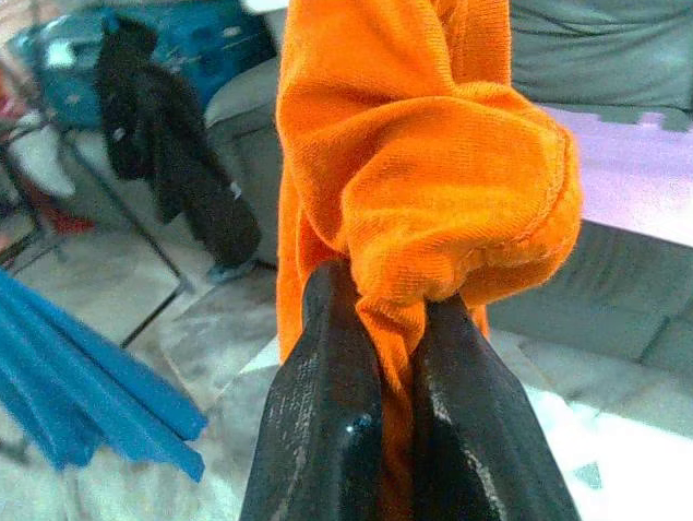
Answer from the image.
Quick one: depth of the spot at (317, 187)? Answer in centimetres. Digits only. 8.5
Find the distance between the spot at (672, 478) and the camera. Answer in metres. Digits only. 0.756
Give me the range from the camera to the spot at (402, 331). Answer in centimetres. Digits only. 6.5
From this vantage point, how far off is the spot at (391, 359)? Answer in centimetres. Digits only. 6.4
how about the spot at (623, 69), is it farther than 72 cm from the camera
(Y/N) Y.
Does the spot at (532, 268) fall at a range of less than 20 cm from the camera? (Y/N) Y.
